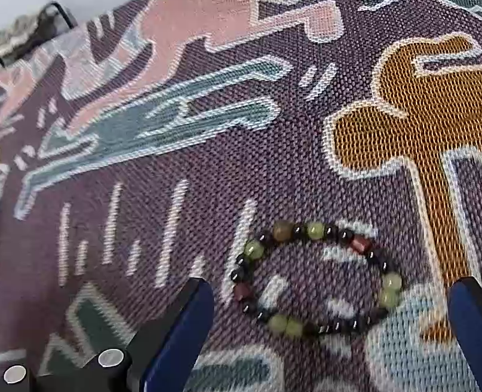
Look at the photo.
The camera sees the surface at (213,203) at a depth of 0.197 m.
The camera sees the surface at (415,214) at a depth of 0.153 m.
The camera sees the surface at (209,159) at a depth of 0.213 m.
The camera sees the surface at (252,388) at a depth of 0.142 m.
